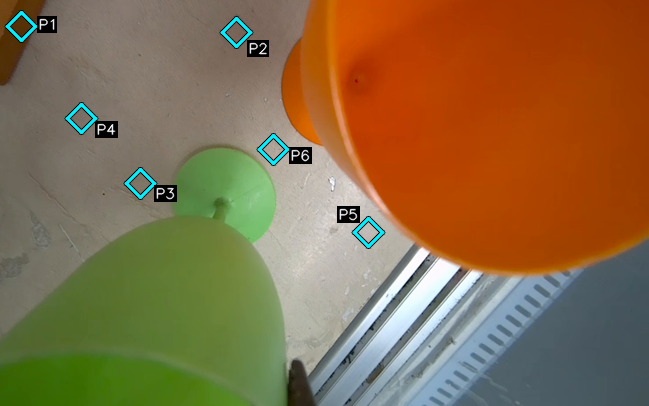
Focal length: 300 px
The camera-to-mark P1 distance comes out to 15.4 cm.
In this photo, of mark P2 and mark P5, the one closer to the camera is mark P2.
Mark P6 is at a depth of 21.0 cm.
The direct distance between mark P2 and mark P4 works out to 11.8 cm.
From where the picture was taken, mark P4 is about 18.1 cm away.
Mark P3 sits 19.9 cm from the camera.
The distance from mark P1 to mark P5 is 25.9 cm.
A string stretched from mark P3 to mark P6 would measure 9.9 cm.
